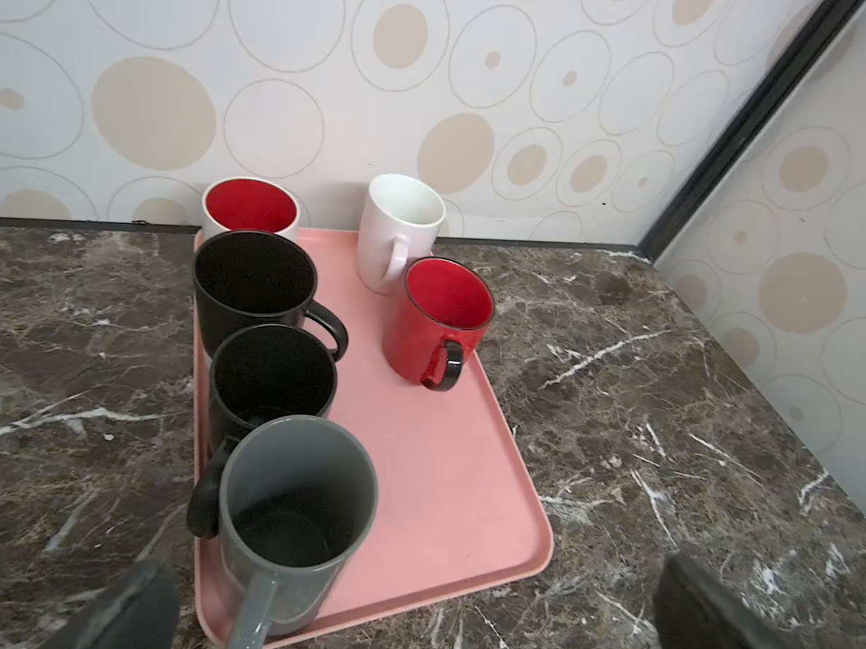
Query: How far does the red mug at (431, 365) lie from the point of view of this shot (inches)?
Result: 17.0
Query: How far apart, point to point, are the red mug at (431, 365) and the pink tray at (459, 535) (inches)?
Result: 5.2
Query: Q: distance between the handle at (255, 612) and the white mug at (388, 234) (inches)?
Result: 12.6
Query: Could you tell me how long the red mug at (431, 365) is in the real world (inches)?
Result: 4.5
Query: Measure the width of the red mug at (431, 365) from the image. [inches]
Result: 3.1
Query: Farther one, the white mug at (388, 234) or the handle at (255, 612)?
Result: white mug
